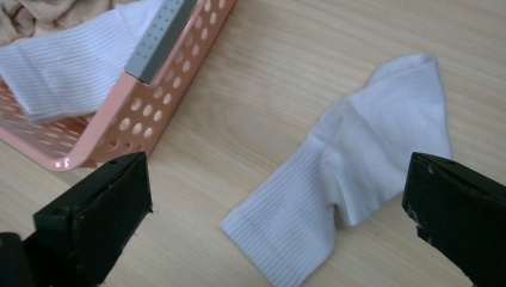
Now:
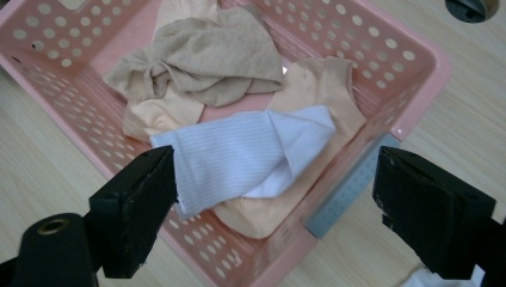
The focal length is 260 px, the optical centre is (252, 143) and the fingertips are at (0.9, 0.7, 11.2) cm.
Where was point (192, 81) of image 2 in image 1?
[49, 7]
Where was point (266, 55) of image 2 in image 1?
out of view
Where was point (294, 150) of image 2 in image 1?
[142, 30]
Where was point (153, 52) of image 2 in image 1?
out of view
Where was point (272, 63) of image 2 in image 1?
out of view
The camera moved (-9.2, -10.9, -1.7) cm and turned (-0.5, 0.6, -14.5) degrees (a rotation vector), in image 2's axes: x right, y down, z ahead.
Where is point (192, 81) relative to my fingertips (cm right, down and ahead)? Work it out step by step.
Same point in image 1: (49, 7)
Lens distortion: small
Without the rotation = (49, 7) rotated by (0.5, -0.6, 14.5) degrees = (85, -44)
Parallax in y = -44 - 81 = -125 px
Pixels from centre = -44 - 143 = -187 px
Depth = (focal length * move down - pixels from centre * move ahead) / parallax = (260 * (-10.9) - (-187) * (-1.7)) / (-125) = (-2834 - 317.9) / (-125) = -3151.9 / (-125) = 25.2 cm
Right of the camera = (x - centre x) * depth / focal length = (192 - 252) * 25.2 / 260 = -5.8 cm
Down from the camera = (y - centre y) * depth / focal length = (81 - 143) * 25.2 / 260 = -6.0 cm
From the fingertips = (right, down, depth) - fingertips = (-5.8, -6.0, 25.2) - (0.9, 0.7, 11.2) = (-6.7, -6.7, 14.0) cm
Between the fingers? no
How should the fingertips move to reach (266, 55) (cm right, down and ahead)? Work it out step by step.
Same point in image 1: out of view, so can't triangulate
Estimated depth ≈ 24.7 cm
Right of the camera = (x - centre x) * depth / focal length = (266 - 252) * 24.7 / 260 = 1.3 cm
Down from the camera = (y - centre y) * depth / focal length = (55 - 143) * 24.7 / 260 = -8.4 cm
From the fingertips = (right, down, depth) - fingertips = (1.3, -8.4, 24.7) - (0.9, 0.7, 11.2) = (0.4, -9.1, 13.5) cm
Between the fingers? no
